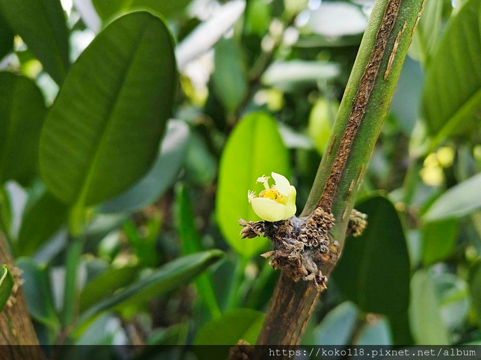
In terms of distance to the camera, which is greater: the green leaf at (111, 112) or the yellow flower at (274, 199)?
The green leaf.
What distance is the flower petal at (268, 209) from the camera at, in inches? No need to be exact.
Approx. 5 in.
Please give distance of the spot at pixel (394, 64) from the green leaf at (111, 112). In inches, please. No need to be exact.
Approx. 3 in.
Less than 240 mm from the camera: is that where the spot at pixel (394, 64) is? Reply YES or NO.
YES.
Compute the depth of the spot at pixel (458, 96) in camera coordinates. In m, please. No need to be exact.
Approx. 0.18 m.
